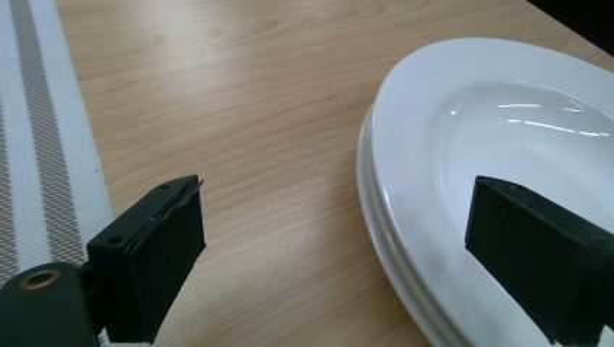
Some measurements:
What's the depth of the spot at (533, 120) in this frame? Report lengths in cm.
Approximately 19.0 cm.
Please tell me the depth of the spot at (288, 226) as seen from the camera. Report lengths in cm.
The depth is 15.9 cm.
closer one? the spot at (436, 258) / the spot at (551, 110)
It's the spot at (436, 258).
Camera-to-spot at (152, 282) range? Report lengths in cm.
Estimated at 6.7 cm.
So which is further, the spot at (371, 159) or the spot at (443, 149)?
Probably the spot at (443, 149).
